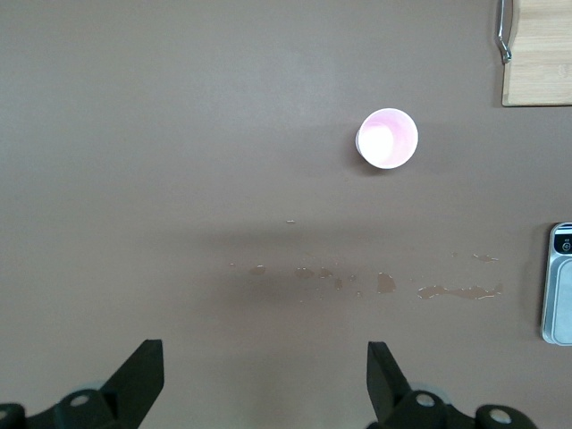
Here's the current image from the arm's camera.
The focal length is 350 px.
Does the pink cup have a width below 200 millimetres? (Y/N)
Y
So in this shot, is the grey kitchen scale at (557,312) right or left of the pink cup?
right
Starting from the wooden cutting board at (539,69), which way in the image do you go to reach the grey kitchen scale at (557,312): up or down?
down
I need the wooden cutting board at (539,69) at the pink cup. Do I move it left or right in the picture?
left
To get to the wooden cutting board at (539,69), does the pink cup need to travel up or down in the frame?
up
